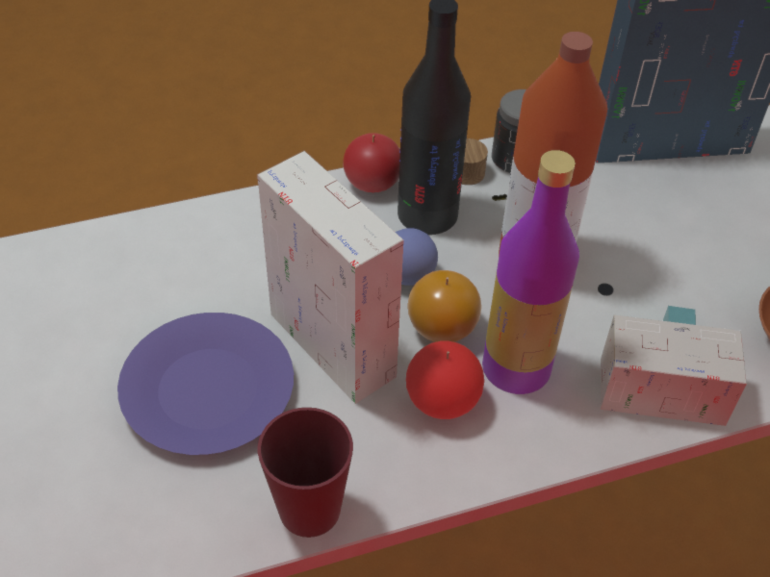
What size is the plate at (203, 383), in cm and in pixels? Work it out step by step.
Physical size ≈ 18.3 cm
Opposite edges: (118, 383), (293, 383)
Size in pixels = 293 − 118 = 175 px
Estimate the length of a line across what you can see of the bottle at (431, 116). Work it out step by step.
Physical size ≈ 7.4 cm
Opposite edges: (401, 115), (468, 118)
Size in pixels = √((468 − 401)² + (118 − 115)²) = 67 px
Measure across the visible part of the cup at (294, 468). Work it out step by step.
Physical size ≈ 8.2 cm
Opposite edges: (260, 462), (347, 479)
Size in pixels = √((347 − 260)² + (479 − 462)²) = 89 px
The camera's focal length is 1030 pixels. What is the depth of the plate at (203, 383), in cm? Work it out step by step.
Distance = focal length × physical size / size in pixels = 1030 × 18.3 / 175 = 107.7 cm
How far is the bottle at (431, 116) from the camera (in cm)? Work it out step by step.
Distance = focal length × physical size / size in pixels = 1030 × 7.4 / 67 = 113.8 cm
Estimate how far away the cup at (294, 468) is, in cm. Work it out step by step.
Distance = focal length × physical size / size in pixels = 1030 × 8.2 / 89 = 94.9 cm
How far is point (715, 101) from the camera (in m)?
1.288
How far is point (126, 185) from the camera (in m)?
2.487
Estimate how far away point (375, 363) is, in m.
1.062
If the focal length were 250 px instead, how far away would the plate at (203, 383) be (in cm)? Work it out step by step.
Distance = focal length × physical size / size in pixels = 250 × 18.3 / 175 = 26.1 cm
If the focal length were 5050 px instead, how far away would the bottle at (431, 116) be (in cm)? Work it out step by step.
Distance = focal length × physical size / size in pixels = 5050 × 7.4 / 67 = 557.8 cm
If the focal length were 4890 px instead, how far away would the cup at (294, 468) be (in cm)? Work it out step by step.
Distance = focal length × physical size / size in pixels = 4890 × 8.2 / 89 = 450.5 cm
